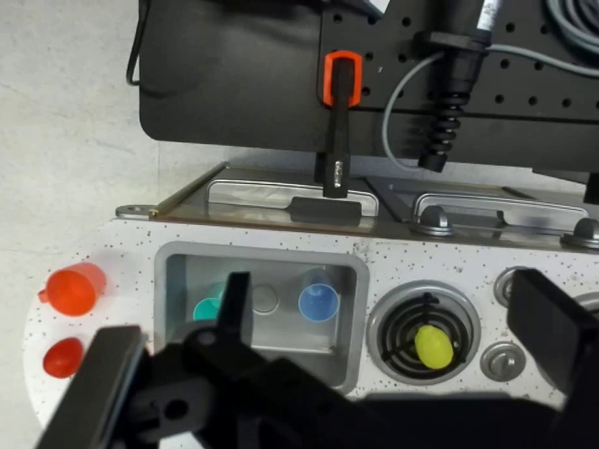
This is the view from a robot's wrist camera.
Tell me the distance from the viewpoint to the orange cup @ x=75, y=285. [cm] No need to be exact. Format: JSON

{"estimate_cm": 54}

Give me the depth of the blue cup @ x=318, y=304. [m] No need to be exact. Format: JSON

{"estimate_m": 0.56}

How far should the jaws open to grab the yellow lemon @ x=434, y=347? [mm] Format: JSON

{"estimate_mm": 38}

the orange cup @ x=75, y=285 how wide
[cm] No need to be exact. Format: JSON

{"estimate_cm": 6}

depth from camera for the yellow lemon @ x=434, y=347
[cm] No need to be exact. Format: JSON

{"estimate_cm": 53}

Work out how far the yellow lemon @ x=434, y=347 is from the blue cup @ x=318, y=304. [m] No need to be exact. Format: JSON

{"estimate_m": 0.14}

